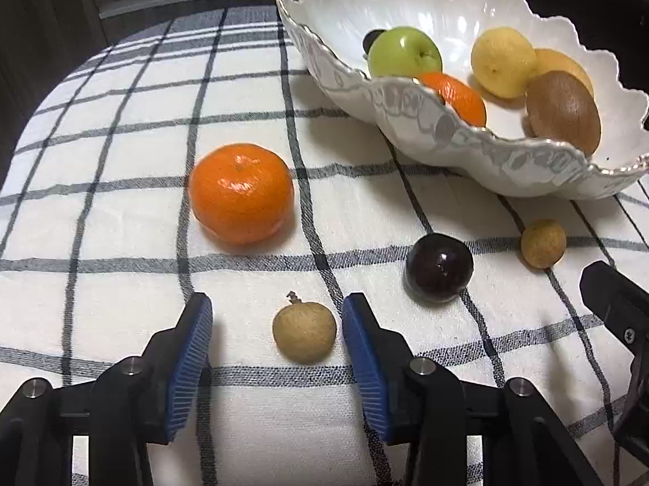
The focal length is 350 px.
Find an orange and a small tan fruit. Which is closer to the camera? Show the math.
Orange: pixel (241, 187), depth ≈ 13.8 cm
Small tan fruit: pixel (303, 329), depth ≈ 11.6 cm
Depths: 11.6 < 13.8
Closer to the camera: small tan fruit
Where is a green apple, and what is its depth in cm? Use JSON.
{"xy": [404, 50], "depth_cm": 18.1}
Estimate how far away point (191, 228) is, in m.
0.167
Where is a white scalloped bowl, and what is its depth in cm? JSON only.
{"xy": [332, 15], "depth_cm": 24.1}
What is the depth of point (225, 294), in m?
0.145
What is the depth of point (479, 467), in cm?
8.9
